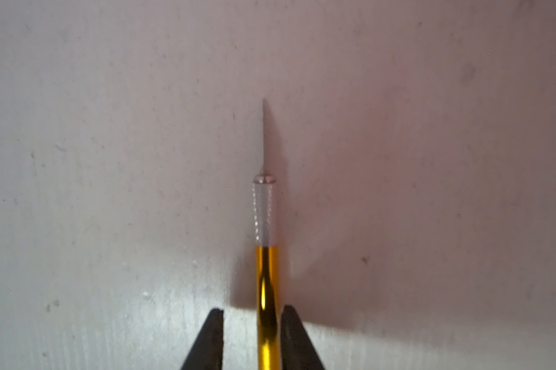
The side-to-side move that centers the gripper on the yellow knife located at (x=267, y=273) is 0.4 centimetres right.
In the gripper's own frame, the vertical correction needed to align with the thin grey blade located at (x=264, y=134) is 5.3 centimetres up.
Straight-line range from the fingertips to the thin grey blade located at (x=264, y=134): 6.0 centimetres.
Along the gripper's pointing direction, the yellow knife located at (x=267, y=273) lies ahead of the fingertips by 1.0 centimetres.
